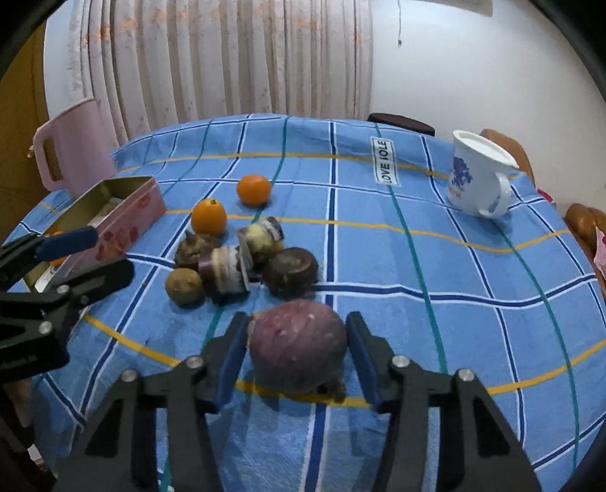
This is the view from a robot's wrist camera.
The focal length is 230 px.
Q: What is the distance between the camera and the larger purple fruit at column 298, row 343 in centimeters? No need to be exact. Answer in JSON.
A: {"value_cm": 9}
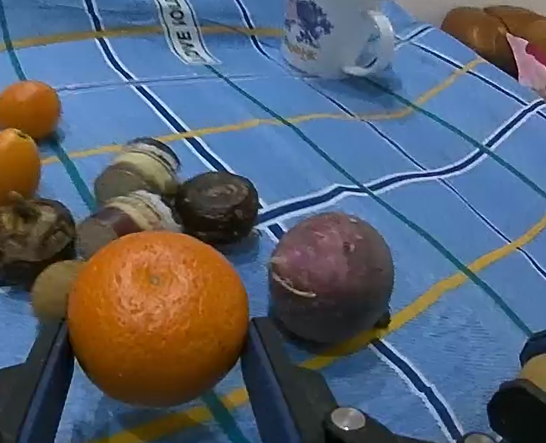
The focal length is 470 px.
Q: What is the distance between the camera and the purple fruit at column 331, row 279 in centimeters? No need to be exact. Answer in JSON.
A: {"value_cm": 16}
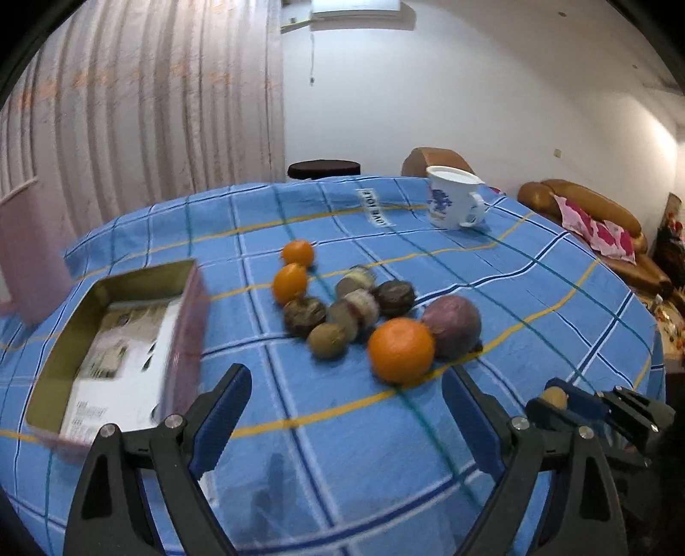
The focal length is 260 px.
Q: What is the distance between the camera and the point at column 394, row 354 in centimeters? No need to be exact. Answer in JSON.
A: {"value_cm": 17}
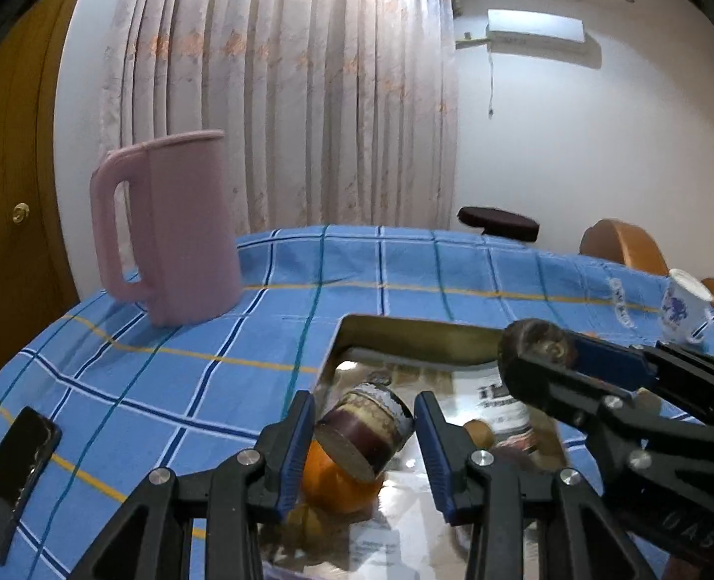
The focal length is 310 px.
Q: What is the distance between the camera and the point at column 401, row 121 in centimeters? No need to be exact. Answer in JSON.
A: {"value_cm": 167}
